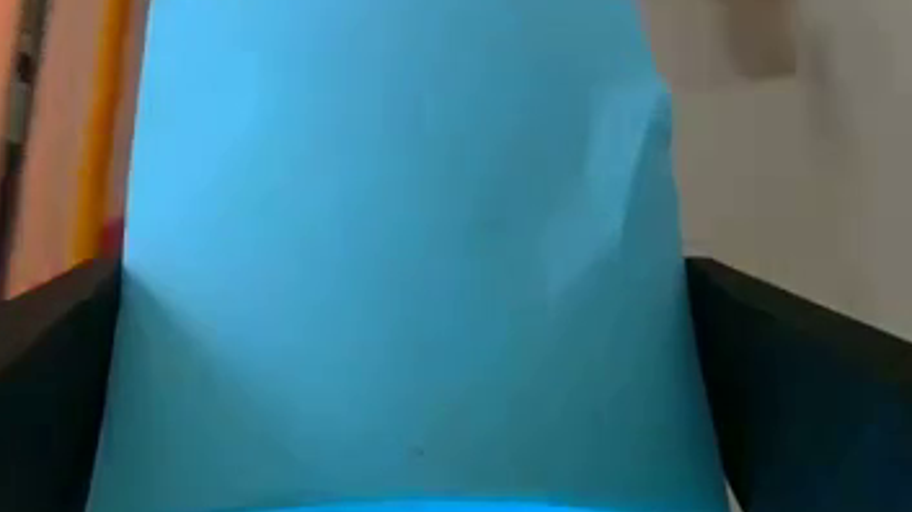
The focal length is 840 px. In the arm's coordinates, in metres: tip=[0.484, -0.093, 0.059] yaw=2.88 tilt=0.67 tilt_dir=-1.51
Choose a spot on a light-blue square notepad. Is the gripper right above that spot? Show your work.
Light-blue square notepad: at (393, 234)
Where the gripper would land: (424, 299)
Offset right in the image: about 0.001 m
Offset up in the image: about 0.003 m
Image right, in the arm's axes = (cos(yaw), sin(yaw)) = (cos(2.88), sin(2.88)) = (-0.966, 0.259)
Image up, in the arm's axes = (-sin(yaw), cos(yaw)) = (-0.259, -0.966)
Move = offset right * image right + offset up * image up = 0.001 * (-0.966, 0.259) + 0.003 * (-0.259, -0.966) = (-0.002, -0.003) m
Goal = tip + move = (0.484, -0.093) + (-0.002, -0.003) = (0.482, -0.096) m
Distance to move = sqrt((-0.002)^2 + (-0.003)^2) = 0.004 m
Lined up (within 0.02 m)? 0.004 < 0.02, so yes
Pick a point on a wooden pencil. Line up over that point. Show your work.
Wooden pencil: at (114, 19)
Where the gripper would land: (424, 299)
Offset right in the image: about -0.078 m
Offset up in the image: about 0.072 m
Image right, in the arm's axes = (cos(yaw), sin(yaw)) = (cos(2.88), sin(2.88)) = (-0.966, 0.259)
Image up, in the arm's axes = (-sin(yaw), cos(yaw)) = (-0.259, -0.966)
Move = offset right * image right + offset up * image up = -0.078 * (-0.966, 0.259) + 0.072 * (-0.259, -0.966) = (0.057, -0.090) m
Goal = tip + move = (0.484, -0.093) + (0.057, -0.090) = (0.541, -0.183) m
Distance to move = sqrt(0.057^2 + (-0.090)^2) = 0.107 m
Lined up before the move (within 0.02 m)? 0.107 >= 0.02, so no
